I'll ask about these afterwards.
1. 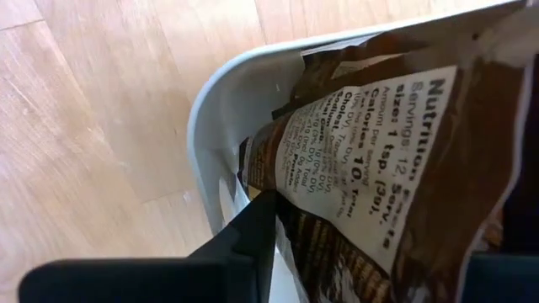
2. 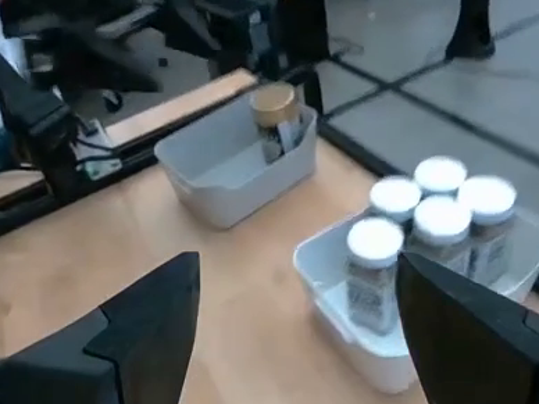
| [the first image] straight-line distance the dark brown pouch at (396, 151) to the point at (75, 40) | 14 cm |
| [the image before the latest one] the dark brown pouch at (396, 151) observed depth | 5 cm |
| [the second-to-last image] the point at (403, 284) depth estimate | 5 cm |
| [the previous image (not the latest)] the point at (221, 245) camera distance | 6 cm |
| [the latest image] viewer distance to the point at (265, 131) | 58 cm |
